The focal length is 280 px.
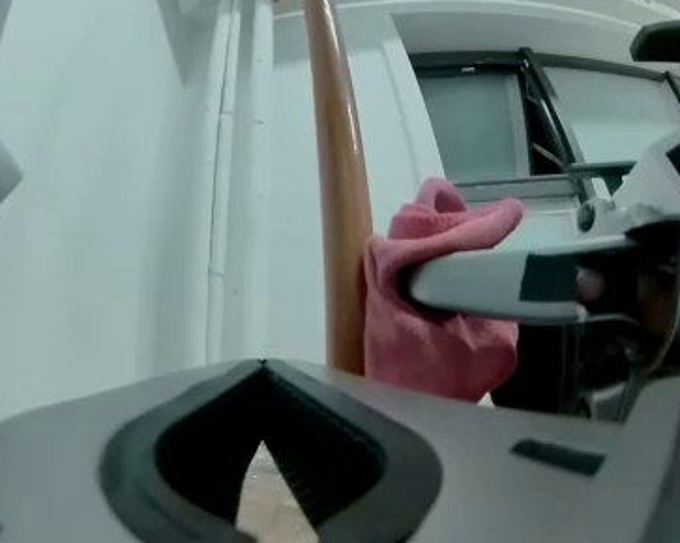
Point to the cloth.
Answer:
[437, 356]

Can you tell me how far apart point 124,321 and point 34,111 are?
2.069 ft

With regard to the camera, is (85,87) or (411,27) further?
(411,27)

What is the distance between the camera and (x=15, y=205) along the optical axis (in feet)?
1.043

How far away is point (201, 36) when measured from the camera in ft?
2.977

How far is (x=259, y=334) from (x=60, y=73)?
33.11 inches

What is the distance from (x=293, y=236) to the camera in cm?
80.1

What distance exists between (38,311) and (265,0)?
1422mm

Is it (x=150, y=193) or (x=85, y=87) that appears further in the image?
(x=150, y=193)

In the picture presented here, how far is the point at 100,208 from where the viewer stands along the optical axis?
1.833 feet

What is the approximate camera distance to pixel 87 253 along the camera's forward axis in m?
0.532

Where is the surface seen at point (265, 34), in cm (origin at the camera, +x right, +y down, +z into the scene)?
(-24.2, -92.6, 85.0)

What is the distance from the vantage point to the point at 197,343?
2.407 ft

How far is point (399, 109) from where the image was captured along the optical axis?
38.39 inches

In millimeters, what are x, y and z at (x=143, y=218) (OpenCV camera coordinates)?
(-613, -158, 735)

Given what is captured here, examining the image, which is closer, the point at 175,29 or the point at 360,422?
the point at 360,422

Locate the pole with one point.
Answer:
(338,150)

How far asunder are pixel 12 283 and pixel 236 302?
56.5 centimetres

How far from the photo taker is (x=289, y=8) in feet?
2.922
